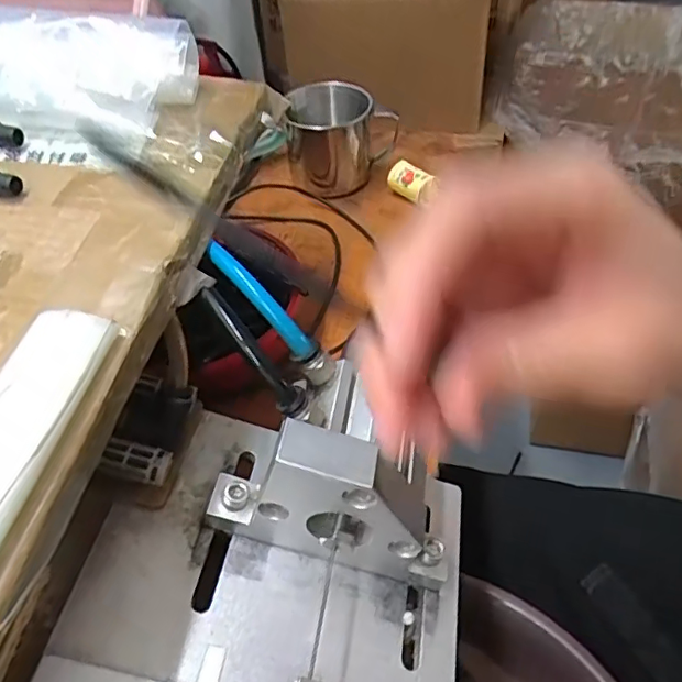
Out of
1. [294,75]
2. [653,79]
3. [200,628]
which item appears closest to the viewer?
[200,628]

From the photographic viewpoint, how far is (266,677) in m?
0.237

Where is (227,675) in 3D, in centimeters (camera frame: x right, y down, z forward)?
(-4.3, 12.6, 23.3)

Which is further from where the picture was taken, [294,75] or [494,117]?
[294,75]

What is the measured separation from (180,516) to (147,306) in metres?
0.098

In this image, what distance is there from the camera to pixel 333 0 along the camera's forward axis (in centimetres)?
126.0

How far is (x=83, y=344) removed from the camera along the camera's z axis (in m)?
0.204

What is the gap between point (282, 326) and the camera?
10.17 inches

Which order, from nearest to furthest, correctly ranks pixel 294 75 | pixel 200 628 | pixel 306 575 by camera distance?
pixel 200 628 < pixel 306 575 < pixel 294 75

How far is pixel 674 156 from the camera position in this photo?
41.85 inches

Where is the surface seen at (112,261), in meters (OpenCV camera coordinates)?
(-0.091, -0.032, 0.248)

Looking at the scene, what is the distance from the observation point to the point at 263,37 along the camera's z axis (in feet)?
5.621

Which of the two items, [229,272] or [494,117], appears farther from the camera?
[494,117]

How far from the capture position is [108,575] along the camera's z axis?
24.5 cm

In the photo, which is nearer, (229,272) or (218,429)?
(229,272)

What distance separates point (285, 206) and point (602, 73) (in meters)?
1.121

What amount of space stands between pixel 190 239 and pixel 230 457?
10.5 centimetres

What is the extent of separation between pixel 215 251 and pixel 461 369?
160 millimetres

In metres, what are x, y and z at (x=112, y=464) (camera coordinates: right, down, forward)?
(-0.094, 0.051, 0.256)

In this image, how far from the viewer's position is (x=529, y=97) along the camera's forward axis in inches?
53.69

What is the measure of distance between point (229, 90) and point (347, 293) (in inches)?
6.28

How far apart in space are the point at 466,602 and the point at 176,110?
40.2 cm

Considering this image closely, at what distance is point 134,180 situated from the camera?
28.4 centimetres
